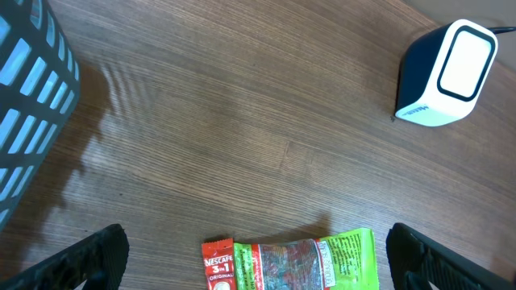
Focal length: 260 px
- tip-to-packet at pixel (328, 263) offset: 77 millimetres right, 170 millimetres down, 130 millimetres forward.
